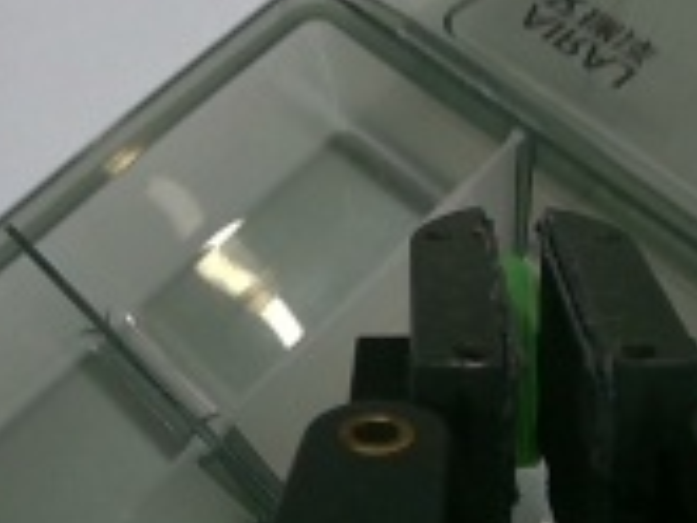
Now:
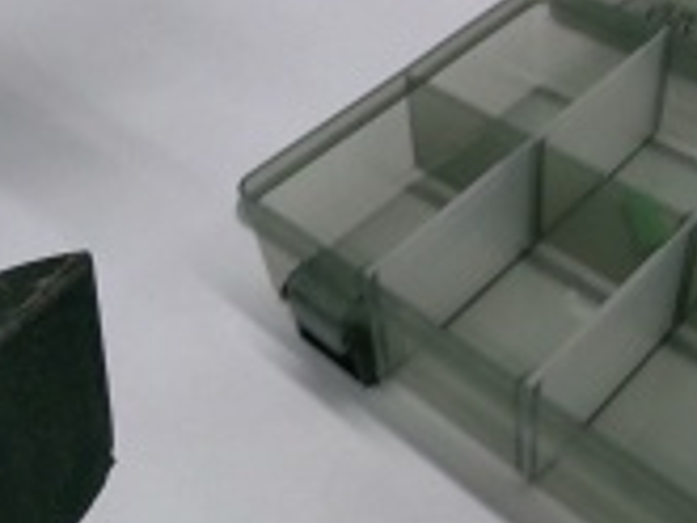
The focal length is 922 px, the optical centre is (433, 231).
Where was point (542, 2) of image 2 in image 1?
[311, 20]
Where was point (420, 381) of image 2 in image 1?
out of view
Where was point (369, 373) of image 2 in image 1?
out of view
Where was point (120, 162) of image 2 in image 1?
out of view
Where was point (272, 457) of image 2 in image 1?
out of view
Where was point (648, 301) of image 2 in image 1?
out of view
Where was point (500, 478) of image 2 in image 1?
out of view
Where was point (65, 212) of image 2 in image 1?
out of view
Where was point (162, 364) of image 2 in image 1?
out of view
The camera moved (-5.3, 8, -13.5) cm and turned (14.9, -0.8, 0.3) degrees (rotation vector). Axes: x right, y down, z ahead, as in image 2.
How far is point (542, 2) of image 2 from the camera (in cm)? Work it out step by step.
In image 1: (311, 20)
Lens distortion: small
Corrected for the turn = (311, 20) rotated by (-14.9, 0.8, -0.3) degrees = (327, 264)
Parallax in y = 264 - 2 = 262 px
Pixels from centre = 264 - 231 = 33 px
Depth = (focal length * move down - pixels from centre * move ahead) / parallax = (922 * 8 - 33 * (-13.5)) / 262 = (7376 - (-445.5)) / 262 = 7821.5 / 262 = 29.9 cm
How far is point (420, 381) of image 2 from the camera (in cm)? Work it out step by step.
In image 1: out of view, so can't triangulate
Depth ~ 22.7 cm
